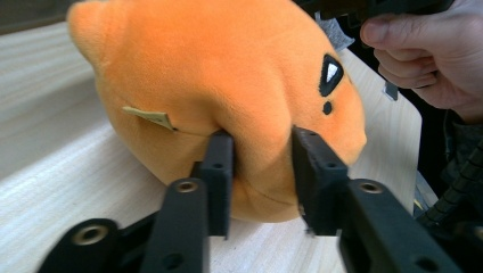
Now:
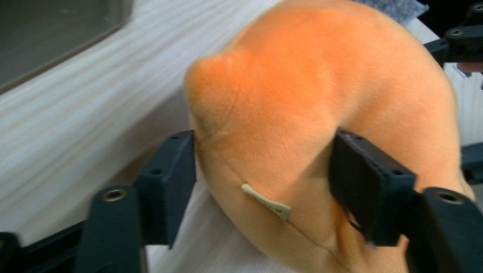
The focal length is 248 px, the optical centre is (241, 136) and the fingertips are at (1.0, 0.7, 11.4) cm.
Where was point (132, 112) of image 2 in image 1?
[64, 81]
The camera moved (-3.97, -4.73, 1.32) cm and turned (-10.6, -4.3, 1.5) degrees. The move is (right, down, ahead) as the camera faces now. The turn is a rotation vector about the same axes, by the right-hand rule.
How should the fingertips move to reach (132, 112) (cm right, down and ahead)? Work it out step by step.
Match in image 1: (64, 81)
Lens distortion: small
Without the rotation = (64, 81) rotated by (10.6, 4.3, -1.5) degrees = (80, 39)
Parallax in y = 39 - 112 = -73 px
Pixels from centre = 39 - 136 = -97 px
Depth = (focal length × move down - pixels from centre × move ahead) / parallax = (248 × (-4.73) - (-97) × 1.32) / (-73) = (-1173.04 - (-128.04)) / (-73) = -1045 / (-73) = 14.3 cm
Right of the camera = (x - centre x) × depth / focal length = (132 - 241) × 14.3 / 248 = -6.3 cm
Down from the camera = (y - centre y) × depth / focal length = (112 - 136) × 14.3 / 248 = -1.4 cm
From the fingertips = (right, down, depth) - fingertips = (-6.3, -1.4, 14.3) - (1.0, 0.7, 11.4) = (-7.3, -2.1, 2.9) cm
If I closed now, would that point be between the fingertips? no
